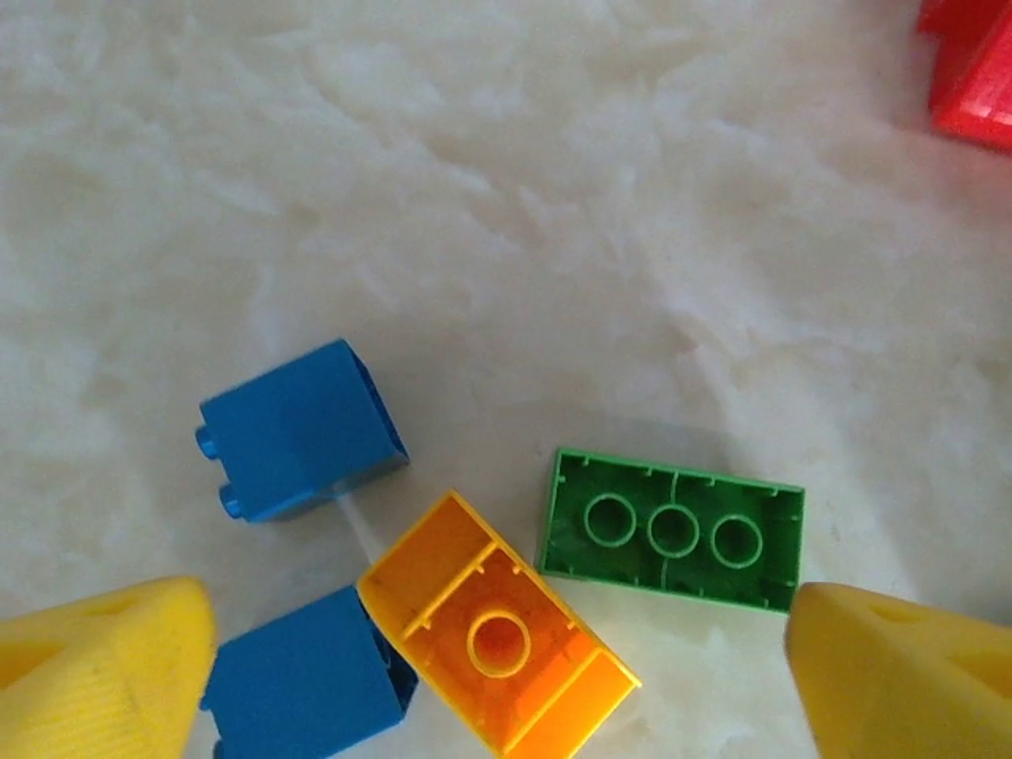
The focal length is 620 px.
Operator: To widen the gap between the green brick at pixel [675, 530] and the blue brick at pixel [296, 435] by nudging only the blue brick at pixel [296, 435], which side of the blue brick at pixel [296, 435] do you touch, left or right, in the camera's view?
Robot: Right
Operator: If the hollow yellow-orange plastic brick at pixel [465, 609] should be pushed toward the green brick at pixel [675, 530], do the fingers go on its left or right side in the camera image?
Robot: Left
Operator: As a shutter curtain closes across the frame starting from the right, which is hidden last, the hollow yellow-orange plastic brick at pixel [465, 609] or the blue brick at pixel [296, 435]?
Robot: The blue brick
